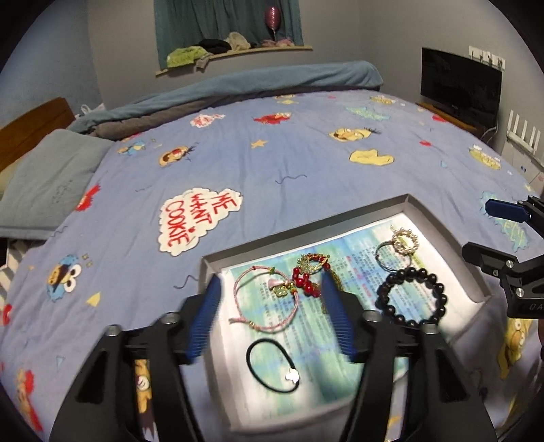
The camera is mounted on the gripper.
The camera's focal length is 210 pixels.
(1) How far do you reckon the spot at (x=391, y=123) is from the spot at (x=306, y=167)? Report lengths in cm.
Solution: Around 41.2 cm.
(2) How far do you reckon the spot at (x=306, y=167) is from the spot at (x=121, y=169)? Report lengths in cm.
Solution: Around 56.6 cm.
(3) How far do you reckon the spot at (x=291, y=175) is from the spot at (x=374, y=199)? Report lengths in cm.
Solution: Around 15.8 cm.
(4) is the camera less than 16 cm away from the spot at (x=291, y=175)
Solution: No.
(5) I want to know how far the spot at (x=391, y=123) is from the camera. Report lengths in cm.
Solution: Around 54.3 cm.
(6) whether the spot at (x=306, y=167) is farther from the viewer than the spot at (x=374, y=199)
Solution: Yes.
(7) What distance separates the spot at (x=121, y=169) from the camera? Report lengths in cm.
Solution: Around 52.7 cm.
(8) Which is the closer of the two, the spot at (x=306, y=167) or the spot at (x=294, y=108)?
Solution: The spot at (x=306, y=167).
